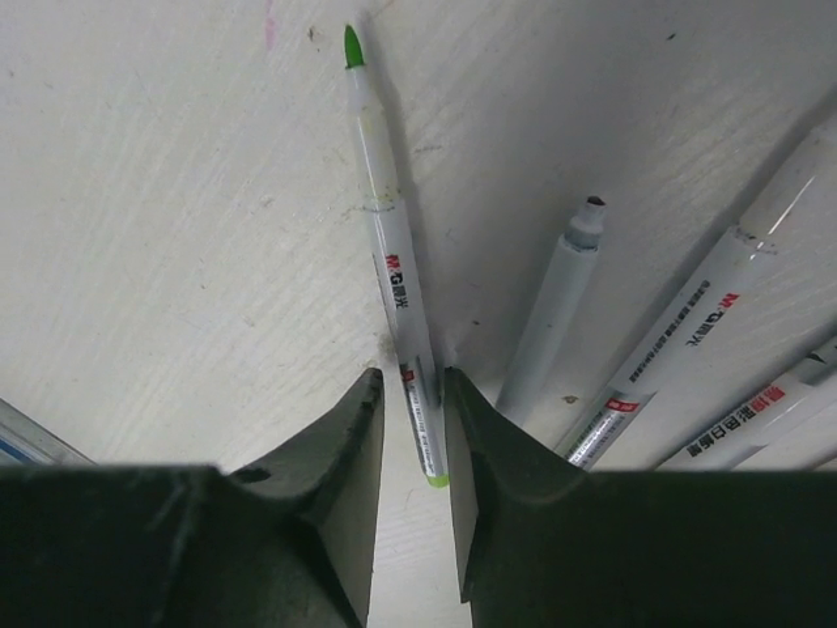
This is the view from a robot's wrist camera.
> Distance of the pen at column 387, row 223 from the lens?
Roughly 0.119 metres
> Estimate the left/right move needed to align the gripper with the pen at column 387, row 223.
Left: 0.006 metres
